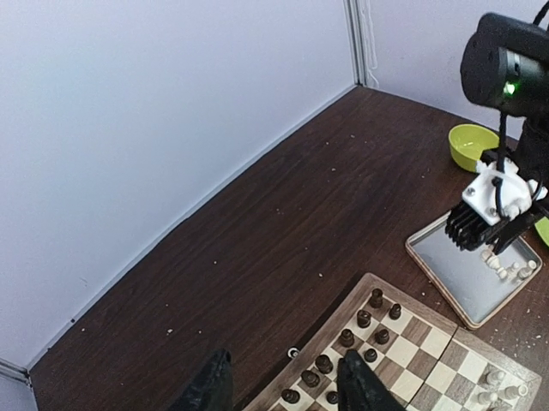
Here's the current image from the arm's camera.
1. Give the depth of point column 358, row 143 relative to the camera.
About 58.5 centimeters.
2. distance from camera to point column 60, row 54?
Maybe 29.1 centimeters.
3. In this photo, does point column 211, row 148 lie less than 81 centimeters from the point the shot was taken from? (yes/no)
yes
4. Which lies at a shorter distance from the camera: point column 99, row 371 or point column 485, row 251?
Point column 485, row 251 is closer.
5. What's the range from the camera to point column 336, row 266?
The depth is 41.8 centimeters.
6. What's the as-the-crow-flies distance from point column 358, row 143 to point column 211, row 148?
Just about 30.7 centimeters.
